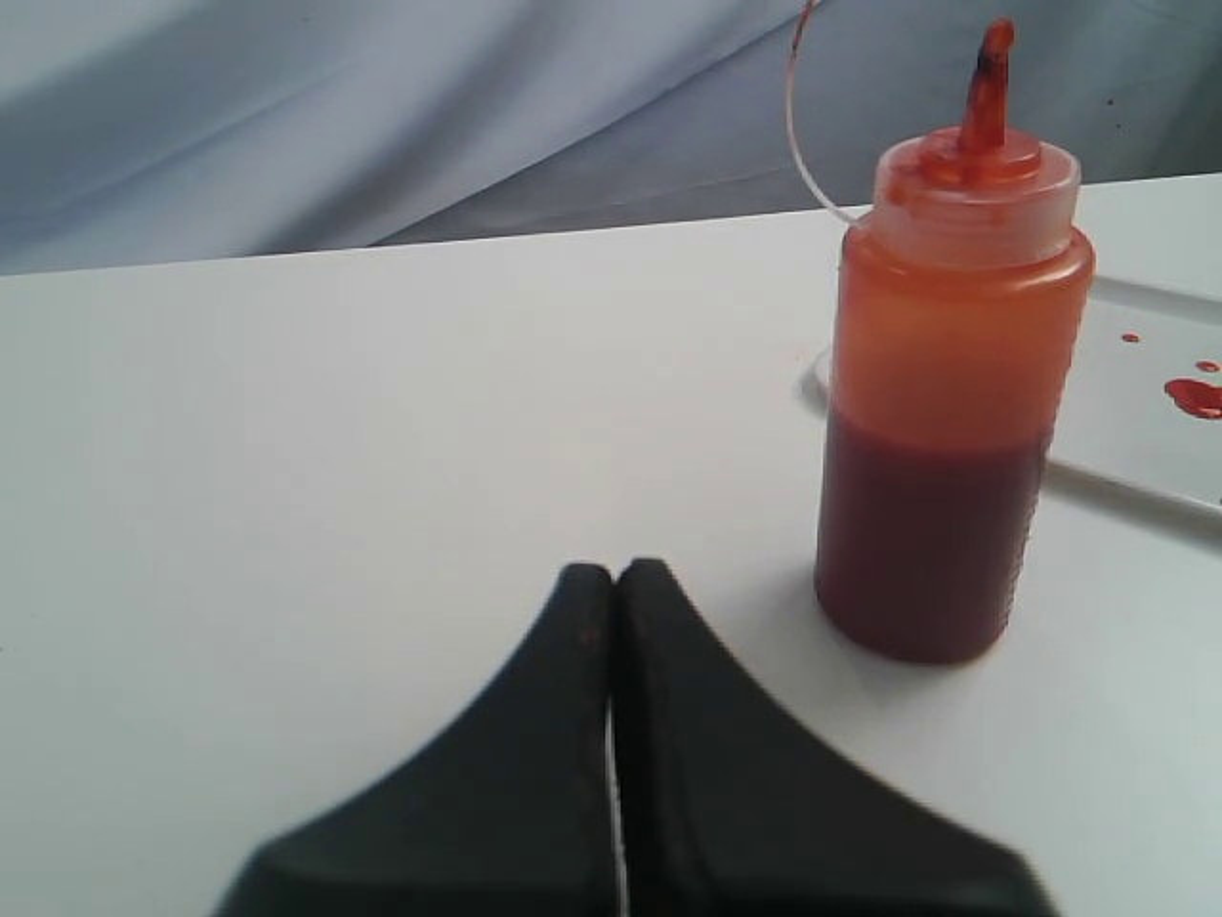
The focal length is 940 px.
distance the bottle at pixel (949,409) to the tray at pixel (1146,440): 225mm
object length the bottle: 194mm
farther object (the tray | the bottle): The tray
